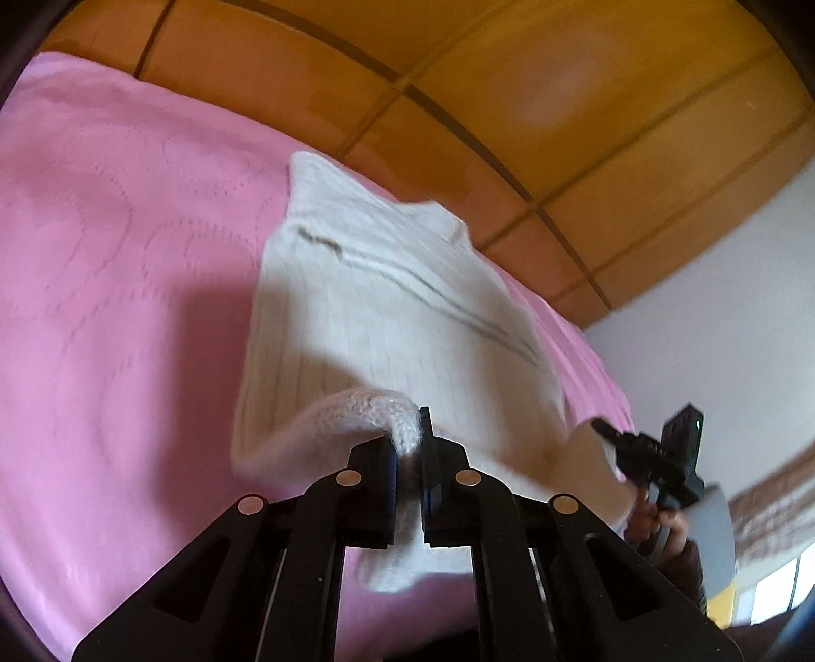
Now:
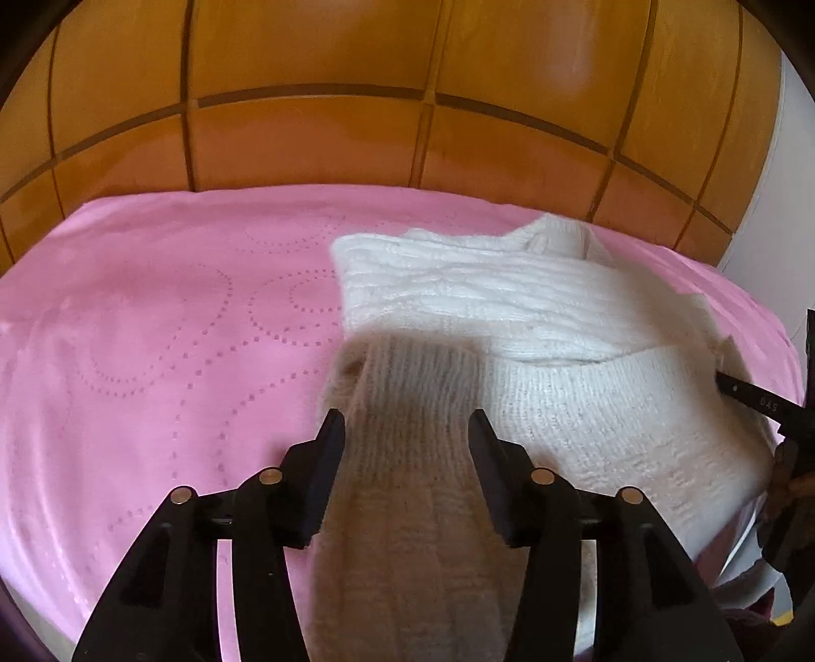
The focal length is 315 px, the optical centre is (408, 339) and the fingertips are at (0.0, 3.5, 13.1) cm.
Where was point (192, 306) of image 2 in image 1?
[89, 232]
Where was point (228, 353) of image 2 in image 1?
[115, 304]
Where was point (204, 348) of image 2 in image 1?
[93, 290]
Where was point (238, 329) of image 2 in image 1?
[129, 277]
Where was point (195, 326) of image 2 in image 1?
[89, 259]
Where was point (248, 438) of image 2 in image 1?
[125, 409]
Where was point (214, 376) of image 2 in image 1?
[98, 329]
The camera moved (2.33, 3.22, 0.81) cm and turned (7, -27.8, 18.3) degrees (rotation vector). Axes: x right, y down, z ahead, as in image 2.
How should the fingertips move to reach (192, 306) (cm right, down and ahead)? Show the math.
In image 1: (89, 232)
Lens distortion: too large to triangulate
Estimated depth ≈ 20.1 cm
Right of the camera ≈ -16.7 cm
Down from the camera ≈ -2.5 cm
From the fingertips = (right, down, depth) - fingertips = (-16.7, -2.5, 20.1) - (0.0, 3.5, 13.1) = (-16.7, -6.0, 7.0) cm
Is that point where the fingertips would close? no
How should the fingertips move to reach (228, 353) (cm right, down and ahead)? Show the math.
In image 1: (115, 304)
Lens distortion: too large to triangulate
Estimated depth ≈ 17.4 cm
Right of the camera ≈ -11.3 cm
Down from the camera ≈ 0.9 cm
From the fingertips = (right, down, depth) - fingertips = (-11.3, 0.9, 17.4) - (0.0, 3.5, 13.1) = (-11.3, -2.6, 4.3) cm
Is that point where the fingertips would close? no
